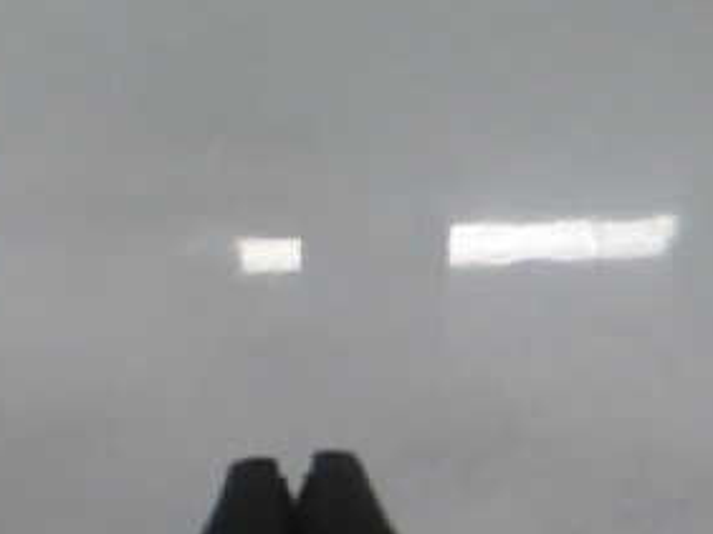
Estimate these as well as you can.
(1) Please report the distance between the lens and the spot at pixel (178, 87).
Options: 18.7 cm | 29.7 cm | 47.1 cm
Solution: 18.7 cm
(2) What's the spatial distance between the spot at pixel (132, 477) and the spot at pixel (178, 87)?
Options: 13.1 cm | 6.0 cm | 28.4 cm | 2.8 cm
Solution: 6.0 cm
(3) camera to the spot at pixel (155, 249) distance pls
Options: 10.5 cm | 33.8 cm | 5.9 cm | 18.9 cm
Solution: 18.9 cm
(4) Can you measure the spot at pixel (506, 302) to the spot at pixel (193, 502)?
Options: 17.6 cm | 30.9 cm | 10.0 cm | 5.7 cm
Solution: 5.7 cm
